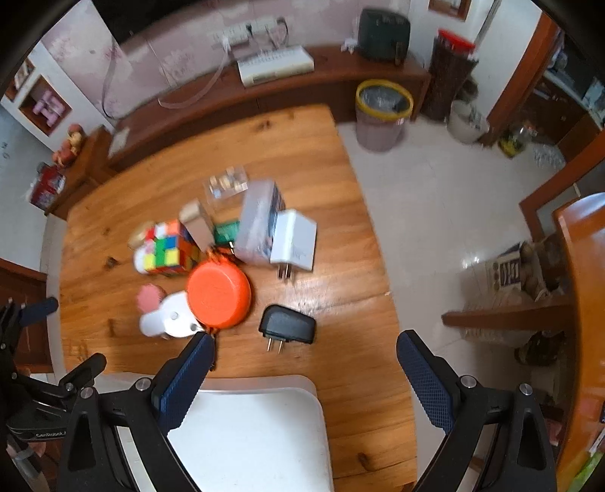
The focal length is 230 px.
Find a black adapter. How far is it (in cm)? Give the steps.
Position in the image: (288, 328)
Edge pixels: (259, 323), (314, 340)
Size in the image = √((314 - 259)² + (340 - 323)²) = 58 px
Physical size ≈ 5.9 cm
Distance from the camera = focal length · physical size / size in the image = 230 · 5.9 / 58 = 23.4 cm
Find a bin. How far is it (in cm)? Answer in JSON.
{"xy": [383, 114], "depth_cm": 75.2}
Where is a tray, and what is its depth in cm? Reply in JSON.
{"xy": [257, 432], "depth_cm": 22.7}
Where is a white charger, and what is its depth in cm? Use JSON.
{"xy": [295, 240], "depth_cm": 23.5}
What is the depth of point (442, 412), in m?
0.064
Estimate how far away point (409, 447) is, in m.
0.209
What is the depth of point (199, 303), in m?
0.228
